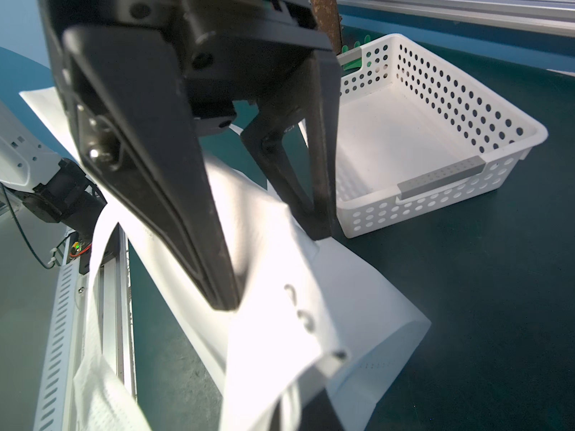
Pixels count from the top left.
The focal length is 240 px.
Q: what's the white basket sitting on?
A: It's sitting on a dark green surface.
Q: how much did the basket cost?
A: can't tell from the photo
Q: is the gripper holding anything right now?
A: Yes, it's holding a white, flexible sheet-like item.
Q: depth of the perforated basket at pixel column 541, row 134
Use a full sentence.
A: Looking through the camera, the perforated basket at pixel column 541, row 134 is about 24.4 centimeters away.
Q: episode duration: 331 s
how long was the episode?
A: 331 s
